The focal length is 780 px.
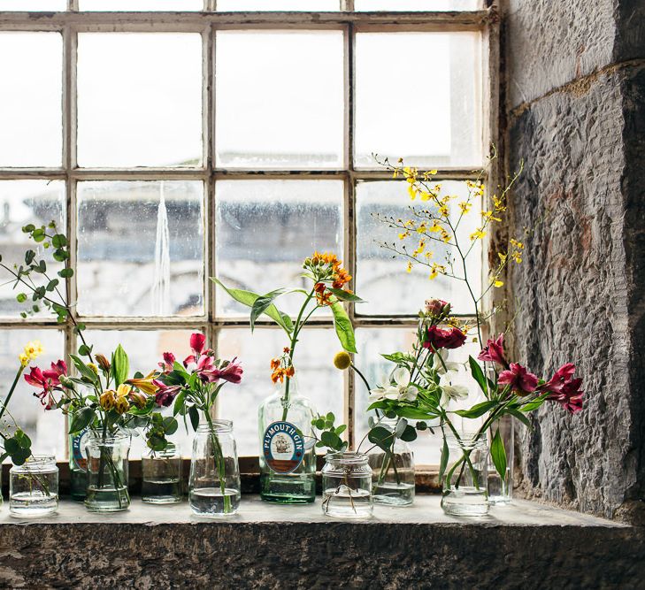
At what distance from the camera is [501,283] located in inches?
59.0

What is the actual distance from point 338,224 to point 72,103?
60 centimetres

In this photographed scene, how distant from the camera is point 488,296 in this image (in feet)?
5.20

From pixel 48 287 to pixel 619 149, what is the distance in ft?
3.35

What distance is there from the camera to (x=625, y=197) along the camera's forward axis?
1.26m

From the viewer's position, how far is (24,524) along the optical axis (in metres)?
1.29

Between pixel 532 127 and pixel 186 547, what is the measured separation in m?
0.99

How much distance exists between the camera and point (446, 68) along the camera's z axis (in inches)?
64.5

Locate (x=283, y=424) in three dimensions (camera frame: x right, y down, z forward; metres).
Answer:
(-0.07, 0.24, 1.43)

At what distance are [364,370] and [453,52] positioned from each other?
690mm

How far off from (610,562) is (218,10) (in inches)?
50.3

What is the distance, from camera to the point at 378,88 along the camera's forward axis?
1624 mm

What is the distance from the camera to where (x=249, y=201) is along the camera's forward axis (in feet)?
5.27

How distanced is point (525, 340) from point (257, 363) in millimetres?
533

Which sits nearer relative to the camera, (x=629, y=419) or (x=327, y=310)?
(x=629, y=419)

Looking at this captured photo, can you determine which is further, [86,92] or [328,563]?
[86,92]

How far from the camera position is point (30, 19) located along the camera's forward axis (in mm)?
1584

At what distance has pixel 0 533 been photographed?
50.5 inches

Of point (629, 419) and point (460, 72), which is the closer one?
point (629, 419)

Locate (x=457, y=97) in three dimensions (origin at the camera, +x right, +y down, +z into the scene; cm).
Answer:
(28, -41, 163)

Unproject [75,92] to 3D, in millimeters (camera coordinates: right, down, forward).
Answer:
(-508, -417, 1604)
